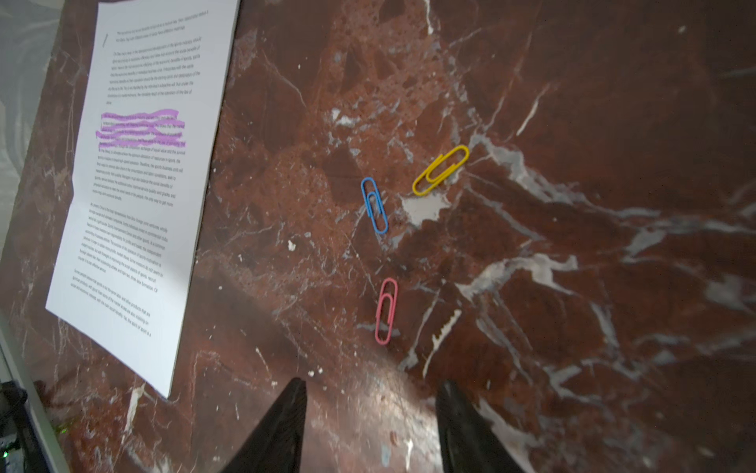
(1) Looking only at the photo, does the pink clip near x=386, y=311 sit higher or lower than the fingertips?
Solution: higher
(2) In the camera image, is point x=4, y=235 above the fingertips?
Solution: yes
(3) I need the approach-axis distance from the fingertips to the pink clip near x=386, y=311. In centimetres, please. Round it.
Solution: 4 centimetres
